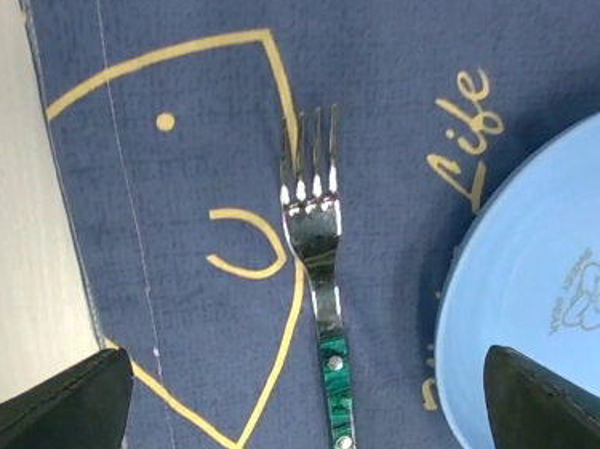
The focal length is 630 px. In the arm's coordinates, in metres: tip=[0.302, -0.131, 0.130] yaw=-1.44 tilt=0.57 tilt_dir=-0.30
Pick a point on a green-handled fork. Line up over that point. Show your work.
Green-handled fork: at (312, 219)
Where the gripper would land: (235, 239)
Gap right in the picture ≈ 0.031 m
Gap up in the picture ≈ 0.006 m
Picture right, in the arm's axes = (cos(yaw), sin(yaw)) = (cos(-1.44), sin(-1.44)) = (0.130, -0.991)
Picture up, in the arm's axes = (-sin(yaw), cos(yaw)) = (0.991, 0.130)
Move = gap right × picture right + gap up × picture up = 0.031 × (0.130, -0.991) + 0.006 × (0.991, 0.130) = (0.010, -0.030) m
New position = tip + move = (0.302, -0.131) + (0.010, -0.030) = (0.312, -0.161) m
Length of the move = √(0.010² + (-0.030)²) = 0.032 m
Lined up before the move (within 0.02 m)? 0.032 ≥ 0.02, so no
